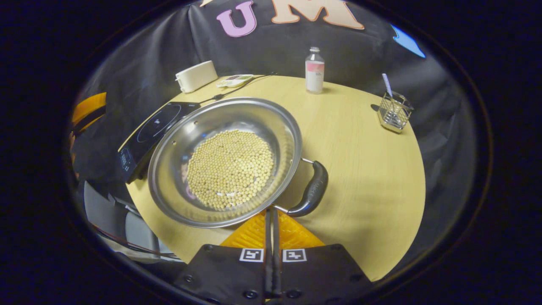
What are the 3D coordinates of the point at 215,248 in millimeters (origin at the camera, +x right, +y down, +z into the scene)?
(-36, 68, 63)

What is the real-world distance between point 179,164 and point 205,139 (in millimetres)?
86

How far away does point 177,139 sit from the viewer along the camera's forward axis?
0.802ft

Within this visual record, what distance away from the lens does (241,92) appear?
472 millimetres

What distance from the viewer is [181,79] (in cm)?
46.1

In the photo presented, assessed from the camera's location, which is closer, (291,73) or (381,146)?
(381,146)

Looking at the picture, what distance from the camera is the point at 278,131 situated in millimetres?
227

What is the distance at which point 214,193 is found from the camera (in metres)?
0.20

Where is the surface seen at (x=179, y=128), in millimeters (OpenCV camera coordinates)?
(-204, -71, 246)

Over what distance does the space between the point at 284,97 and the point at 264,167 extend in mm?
303

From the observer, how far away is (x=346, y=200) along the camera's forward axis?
0.19 meters

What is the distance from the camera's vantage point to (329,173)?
221 mm

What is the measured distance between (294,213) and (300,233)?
0.04 m

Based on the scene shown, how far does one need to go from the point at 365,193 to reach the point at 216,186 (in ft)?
0.84

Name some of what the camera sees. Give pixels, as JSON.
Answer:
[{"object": "wire holder", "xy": [394, 112]}, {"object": "clear bottle", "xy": [314, 70]}]

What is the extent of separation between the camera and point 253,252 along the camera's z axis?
0.206ft

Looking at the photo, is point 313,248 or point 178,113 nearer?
point 313,248

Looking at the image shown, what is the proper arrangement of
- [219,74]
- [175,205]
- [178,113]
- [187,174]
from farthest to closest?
[219,74], [178,113], [187,174], [175,205]
